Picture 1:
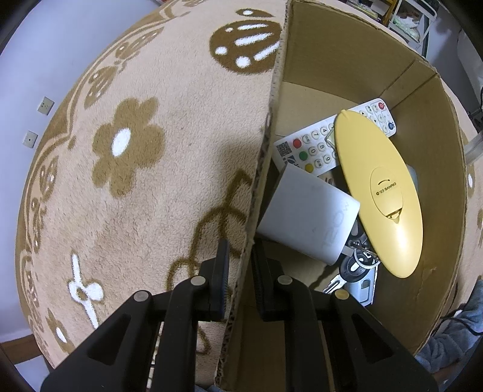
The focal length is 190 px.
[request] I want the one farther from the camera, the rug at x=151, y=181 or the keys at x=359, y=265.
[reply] The rug sits farther back.
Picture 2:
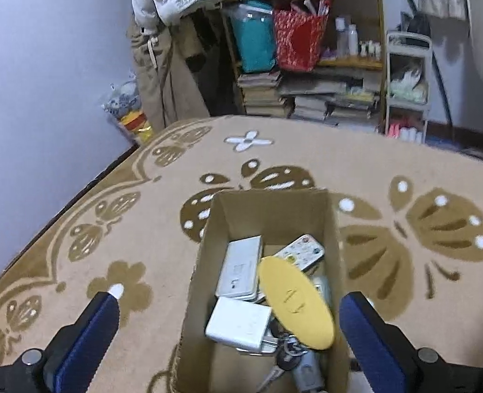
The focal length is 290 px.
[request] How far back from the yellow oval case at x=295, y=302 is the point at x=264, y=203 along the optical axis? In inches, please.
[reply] 3 in, approximately.
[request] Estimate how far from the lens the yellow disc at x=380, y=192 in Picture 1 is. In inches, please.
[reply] I'd estimate 4 in.
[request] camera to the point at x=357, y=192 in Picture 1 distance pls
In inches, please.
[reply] It's about 5 in away.
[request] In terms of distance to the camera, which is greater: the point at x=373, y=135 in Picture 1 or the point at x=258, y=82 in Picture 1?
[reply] The point at x=258, y=82 in Picture 1, it's more distant.
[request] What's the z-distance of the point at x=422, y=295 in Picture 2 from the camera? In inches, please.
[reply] Depth: 12 in.
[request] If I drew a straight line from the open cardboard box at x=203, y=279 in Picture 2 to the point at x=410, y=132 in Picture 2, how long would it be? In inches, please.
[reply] Roughly 48 in in a straight line.
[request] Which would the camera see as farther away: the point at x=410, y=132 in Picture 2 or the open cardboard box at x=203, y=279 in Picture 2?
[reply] It's the point at x=410, y=132 in Picture 2.
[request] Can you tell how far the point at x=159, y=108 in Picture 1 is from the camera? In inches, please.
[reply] It's 7 in away.
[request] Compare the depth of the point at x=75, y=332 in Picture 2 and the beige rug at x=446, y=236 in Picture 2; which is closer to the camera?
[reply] The point at x=75, y=332 in Picture 2 is closer to the camera.
